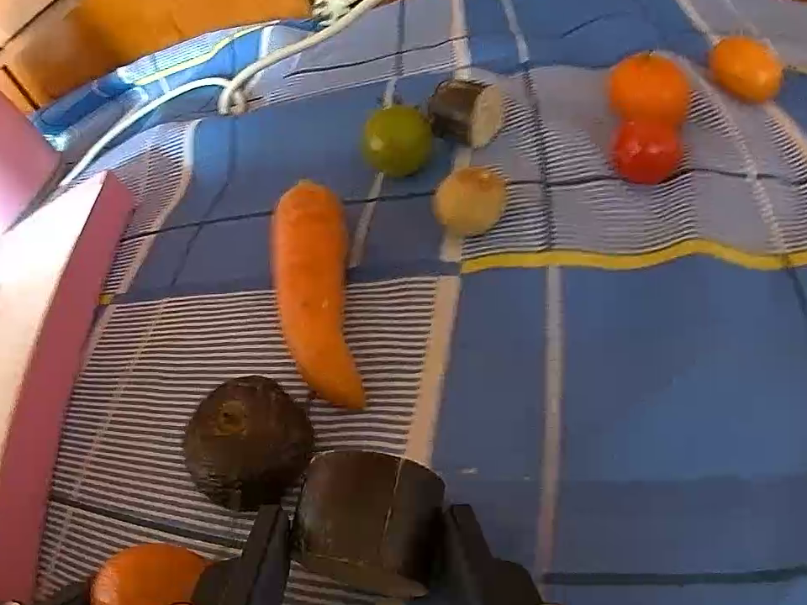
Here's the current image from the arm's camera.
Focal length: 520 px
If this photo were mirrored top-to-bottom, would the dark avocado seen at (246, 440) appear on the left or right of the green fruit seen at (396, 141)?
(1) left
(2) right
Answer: 1
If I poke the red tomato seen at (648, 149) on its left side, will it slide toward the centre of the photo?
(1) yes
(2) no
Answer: 2
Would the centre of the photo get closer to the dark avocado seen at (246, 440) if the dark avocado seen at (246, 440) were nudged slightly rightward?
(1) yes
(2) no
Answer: 1
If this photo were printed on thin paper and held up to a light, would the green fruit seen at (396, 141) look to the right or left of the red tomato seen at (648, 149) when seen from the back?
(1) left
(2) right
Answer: 2
